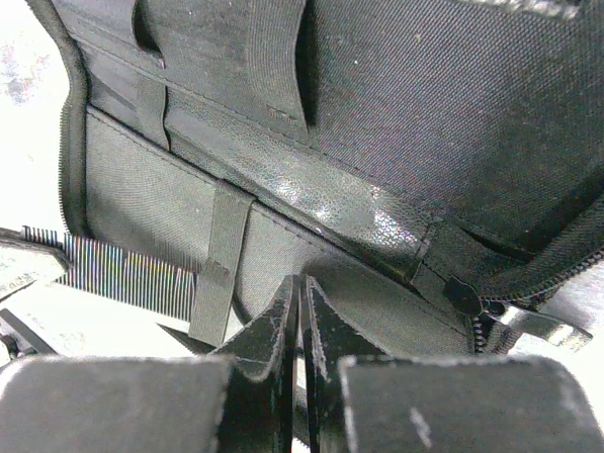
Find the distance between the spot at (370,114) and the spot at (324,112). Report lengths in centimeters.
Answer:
1.5 cm.
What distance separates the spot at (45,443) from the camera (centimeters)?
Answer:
3.0 cm.
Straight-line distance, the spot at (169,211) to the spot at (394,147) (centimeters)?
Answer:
12.2 cm.
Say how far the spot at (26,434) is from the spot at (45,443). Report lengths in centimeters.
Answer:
0.2 cm.
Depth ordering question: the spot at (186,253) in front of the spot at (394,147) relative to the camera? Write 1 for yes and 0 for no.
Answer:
0
